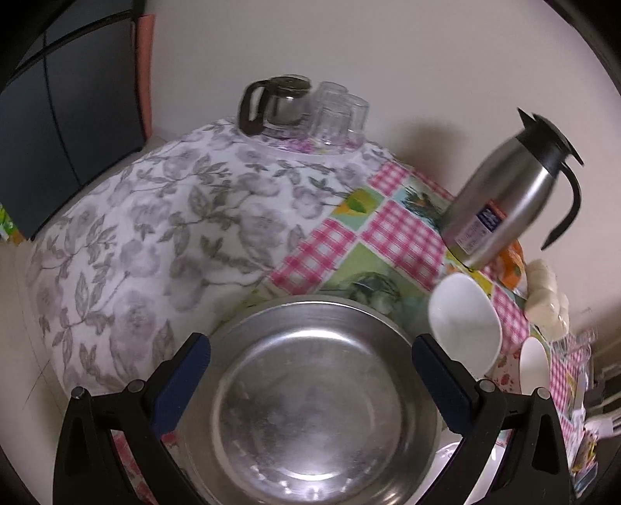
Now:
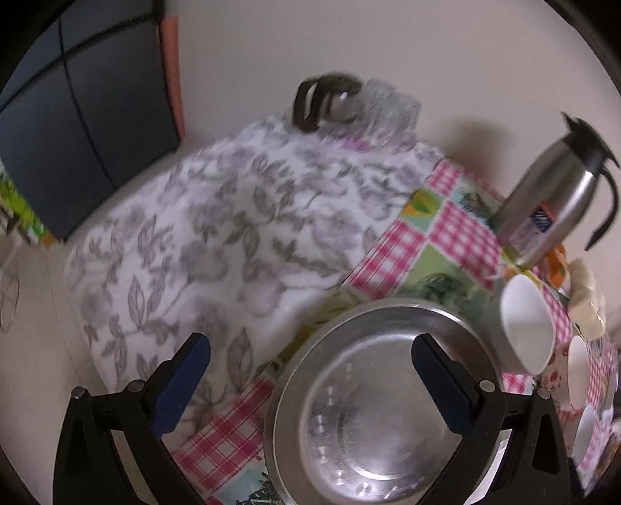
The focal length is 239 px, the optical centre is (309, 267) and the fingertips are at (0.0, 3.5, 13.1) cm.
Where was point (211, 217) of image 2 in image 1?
[150, 217]
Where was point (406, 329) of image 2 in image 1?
[323, 327]
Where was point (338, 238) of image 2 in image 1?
[263, 237]
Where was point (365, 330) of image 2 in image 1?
[277, 326]
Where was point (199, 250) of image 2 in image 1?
[137, 248]
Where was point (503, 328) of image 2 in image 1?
[437, 327]
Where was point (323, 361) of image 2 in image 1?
[232, 355]
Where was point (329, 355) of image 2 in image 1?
[239, 350]
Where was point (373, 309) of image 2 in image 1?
[282, 304]
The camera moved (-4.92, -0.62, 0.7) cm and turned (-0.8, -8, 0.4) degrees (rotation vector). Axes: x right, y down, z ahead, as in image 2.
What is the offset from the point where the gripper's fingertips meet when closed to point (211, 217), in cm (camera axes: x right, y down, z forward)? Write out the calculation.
In image 1: (150, 217)
Lens distortion: too large to triangulate
Estimated depth ≈ 27.9 cm
Right of the camera ≈ -12.4 cm
Down from the camera ≈ -6.2 cm
Offset = (right, down, depth) − fingertips = (-12.4, -6.2, 27.9) − (0.0, 3.5, 13.1) = (-12.4, -9.7, 14.8) cm
Between the fingers? no
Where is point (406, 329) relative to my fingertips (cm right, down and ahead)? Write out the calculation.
In image 1: (323, 327)
Lens distortion: too large to triangulate
Estimated depth ≈ 21.3 cm
Right of the camera ≈ 9.5 cm
Down from the camera ≈ 6.1 cm
Offset = (right, down, depth) − fingertips = (9.5, 6.1, 21.3) − (0.0, 3.5, 13.1) = (9.5, 2.6, 8.2) cm
Between the fingers? no
